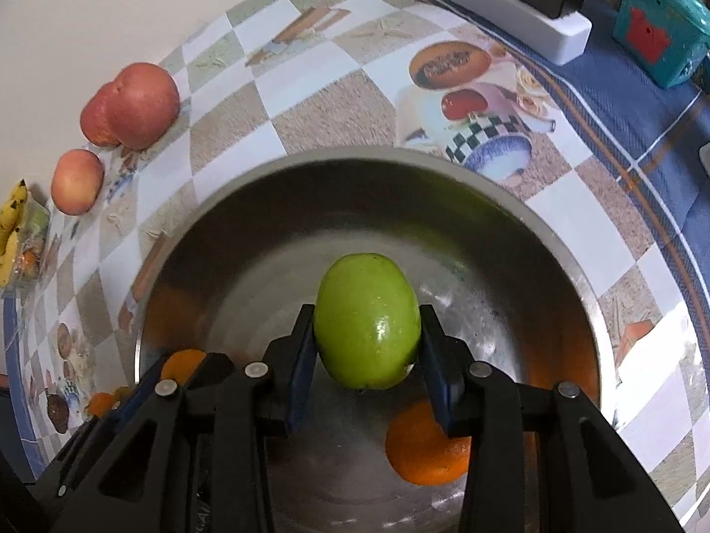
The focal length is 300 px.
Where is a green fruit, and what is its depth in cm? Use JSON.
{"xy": [368, 320], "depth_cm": 9.3}
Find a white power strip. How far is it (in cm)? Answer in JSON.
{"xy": [519, 9], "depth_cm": 14.5}
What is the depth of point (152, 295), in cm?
13.4
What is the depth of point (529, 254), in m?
0.104
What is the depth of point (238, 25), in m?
0.245
